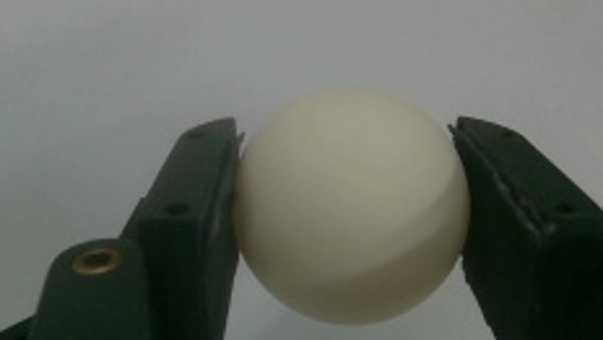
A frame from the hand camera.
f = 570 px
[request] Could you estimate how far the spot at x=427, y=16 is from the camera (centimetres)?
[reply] around 26.7 centimeters
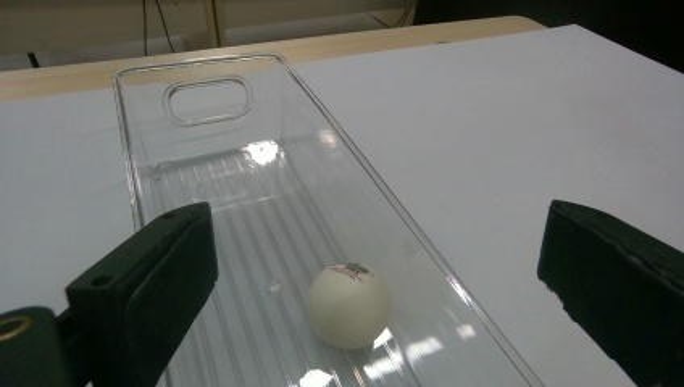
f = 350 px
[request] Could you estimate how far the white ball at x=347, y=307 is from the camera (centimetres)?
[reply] around 15.2 centimeters
